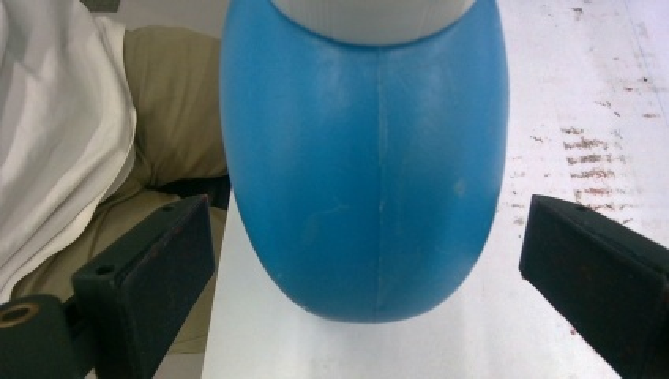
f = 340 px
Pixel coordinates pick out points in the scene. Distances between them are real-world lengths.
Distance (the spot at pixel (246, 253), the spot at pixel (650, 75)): 32 centimeters
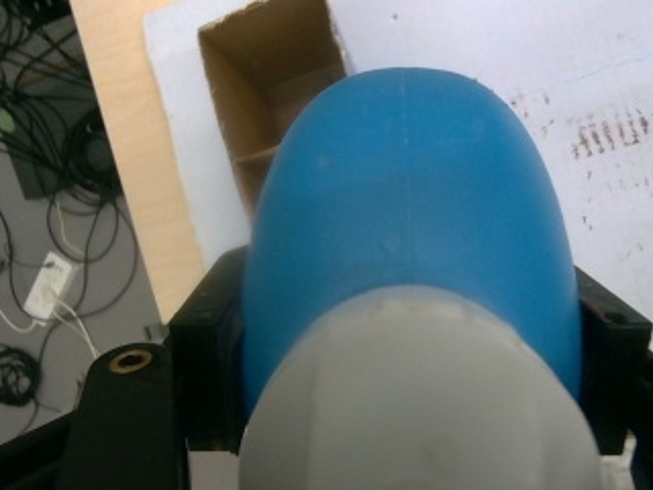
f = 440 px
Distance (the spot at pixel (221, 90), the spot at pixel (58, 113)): 113 centimeters
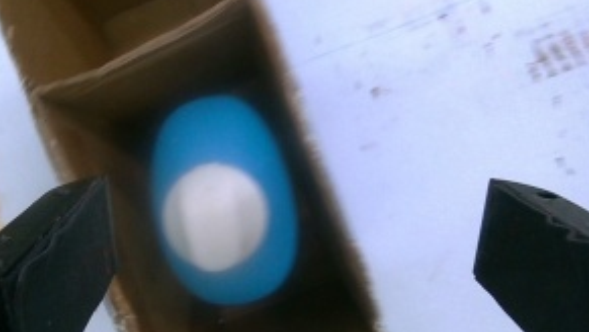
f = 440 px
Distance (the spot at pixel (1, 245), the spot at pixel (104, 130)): 17 centimeters
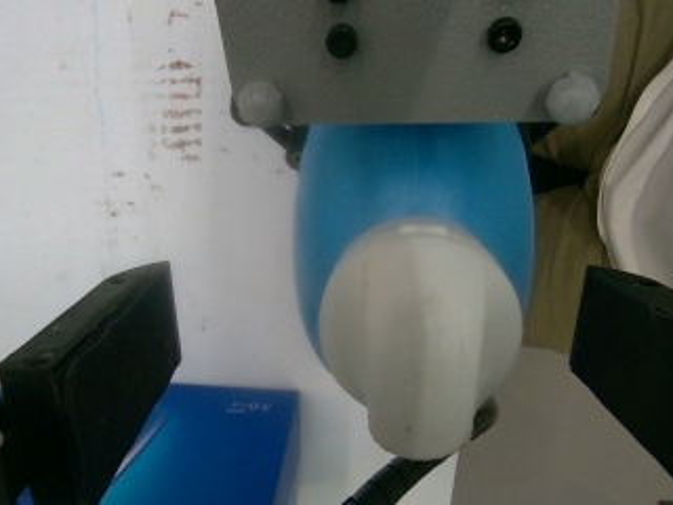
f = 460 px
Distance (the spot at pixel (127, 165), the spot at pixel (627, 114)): 44 centimeters
